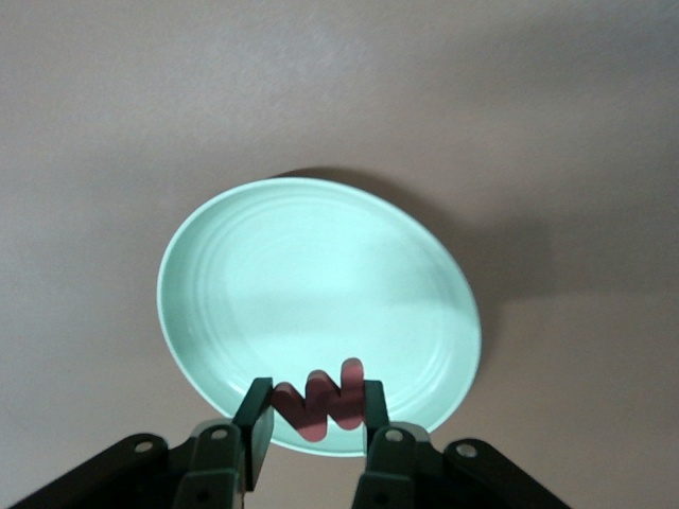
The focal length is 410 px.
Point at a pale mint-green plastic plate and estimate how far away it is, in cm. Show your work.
Location: (293, 276)
Endpoints: (157, 289), (477, 311)
Span in the image = √((477 − 157)² + (311 − 289)²) = 321 px
Actual span ≈ 19.1 cm
Distance from the camera = focal length × actual span / span in the image = 410 × 19.1 / 321 = 24.4 cm
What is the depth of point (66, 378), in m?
0.354
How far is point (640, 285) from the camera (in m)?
0.224
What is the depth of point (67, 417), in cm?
37.8
